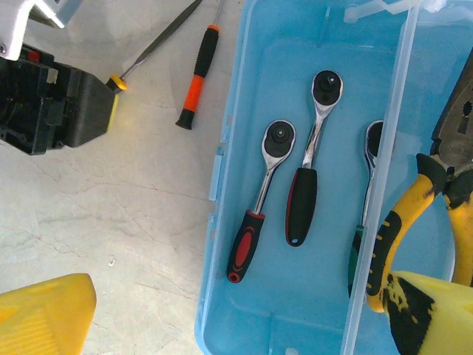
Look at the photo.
**How far are you from the blue case located at (222, 170)? Measure from the fingertips.
[a] 1.9 in
[b] 2.9 in
[c] 4.5 in**
c

